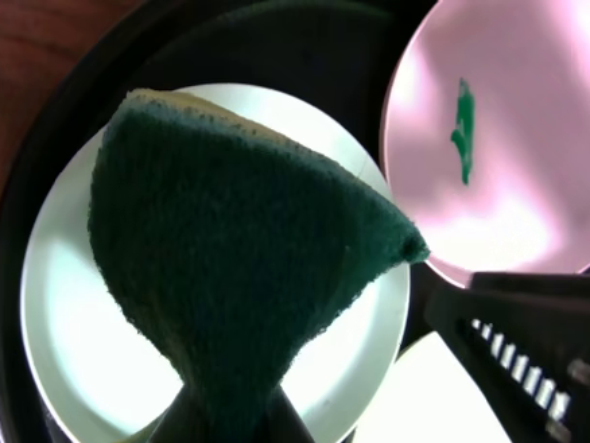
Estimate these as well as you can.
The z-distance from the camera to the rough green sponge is 8 centimetres.
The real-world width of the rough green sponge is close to 5 centimetres.
